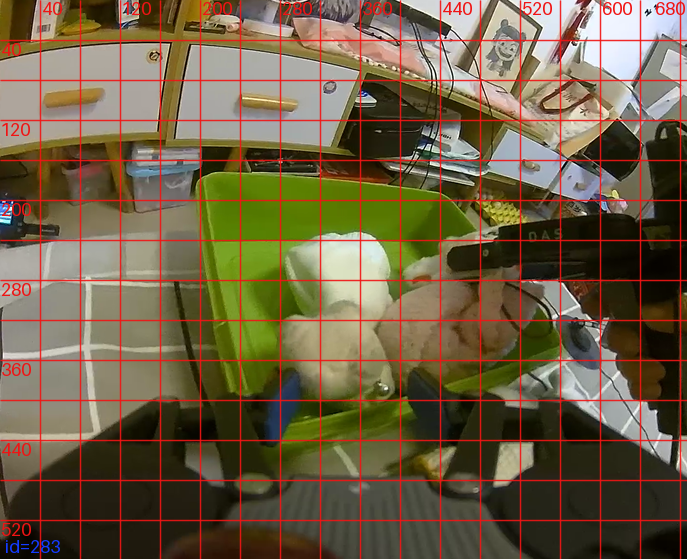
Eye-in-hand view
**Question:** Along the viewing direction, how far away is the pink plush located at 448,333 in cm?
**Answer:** 21.7 centimeters

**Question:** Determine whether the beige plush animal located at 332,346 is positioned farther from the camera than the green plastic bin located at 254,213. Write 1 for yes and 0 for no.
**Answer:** 0

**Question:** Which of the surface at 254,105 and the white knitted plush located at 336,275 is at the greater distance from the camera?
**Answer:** the surface at 254,105

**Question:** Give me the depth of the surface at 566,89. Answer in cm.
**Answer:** 110.2 centimeters

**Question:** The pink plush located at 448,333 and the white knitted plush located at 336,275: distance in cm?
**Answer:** 8.0 centimeters

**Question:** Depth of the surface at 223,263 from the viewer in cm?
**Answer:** 28.1 centimeters

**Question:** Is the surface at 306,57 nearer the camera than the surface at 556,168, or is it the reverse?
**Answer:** the surface at 306,57

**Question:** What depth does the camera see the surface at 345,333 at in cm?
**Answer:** 18.0 centimeters

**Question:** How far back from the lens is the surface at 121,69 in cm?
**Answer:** 47.3 centimeters

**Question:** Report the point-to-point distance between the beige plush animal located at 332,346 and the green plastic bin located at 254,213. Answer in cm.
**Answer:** 16.2 centimeters

